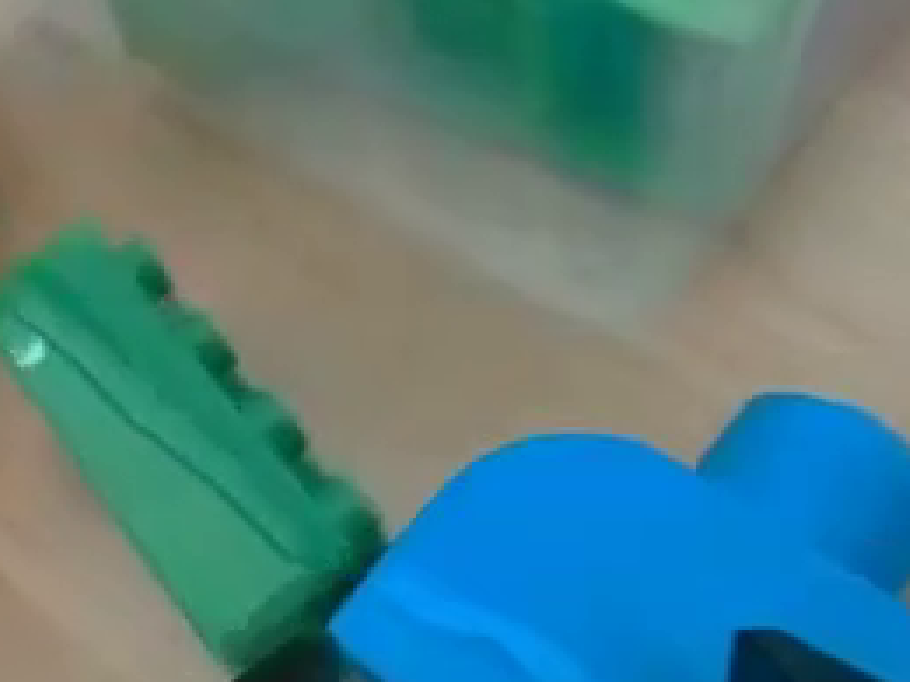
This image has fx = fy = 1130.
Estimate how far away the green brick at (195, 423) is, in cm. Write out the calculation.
Actual size ≈ 2.1 cm
Edges: (98, 494), (249, 385)
Size in pixels = √((249 − 98)² + (494 − 385)²) = 186 px
Distance = focal length × actual size / size in pixels = 1130 × 2.1 / 186 = 12.8 cm
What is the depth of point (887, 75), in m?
0.171
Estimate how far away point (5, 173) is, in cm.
19.1
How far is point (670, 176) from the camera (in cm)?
16.3
